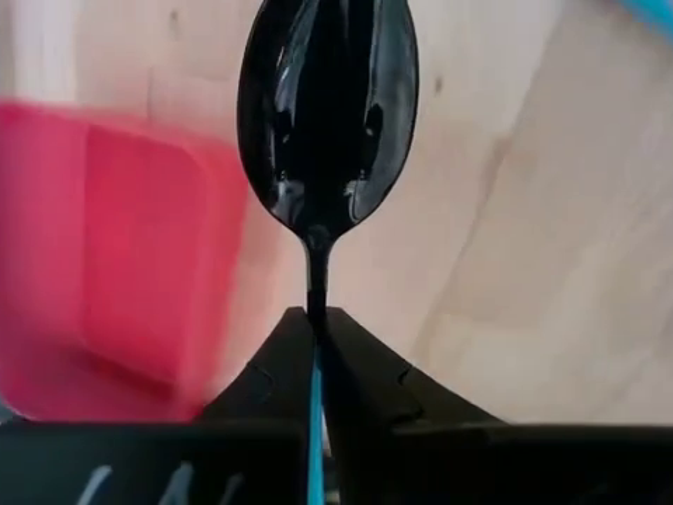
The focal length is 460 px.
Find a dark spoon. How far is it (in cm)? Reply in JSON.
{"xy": [328, 77], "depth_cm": 8.8}
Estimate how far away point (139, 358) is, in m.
0.318
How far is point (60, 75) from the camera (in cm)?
26.6
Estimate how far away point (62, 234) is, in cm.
28.7
